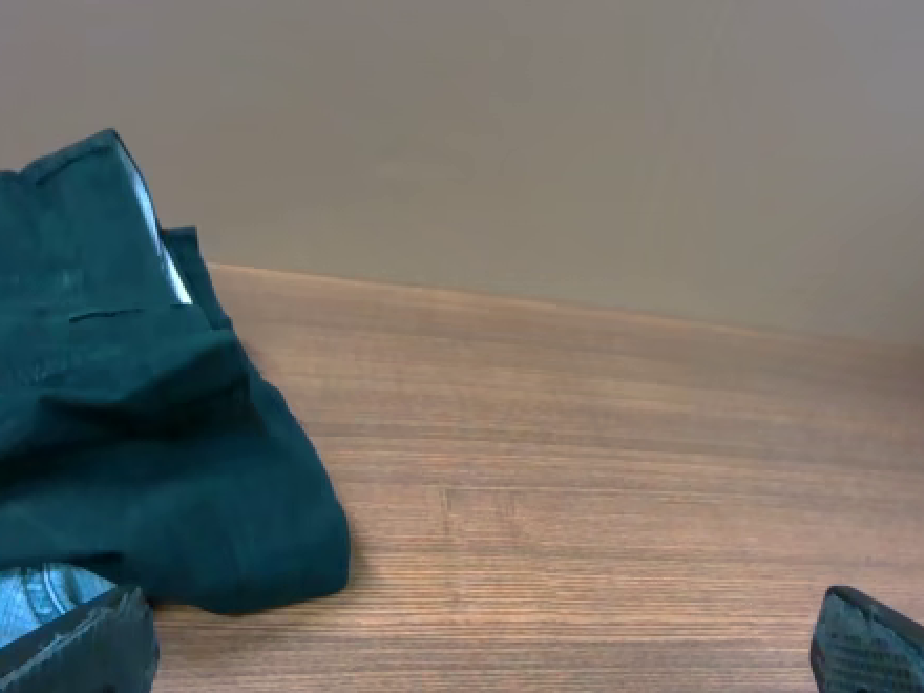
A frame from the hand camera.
Q1. What's the lateral misalignment of the black garment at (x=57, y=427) relative to the jaws?
1. left 158 mm
2. right 158 mm
A1. 1. left 158 mm

Q2. How much reach is still needed along the approach axis to get level with the black garment?
1. 48 mm
2. 83 mm
3. 144 mm
A2. 3. 144 mm

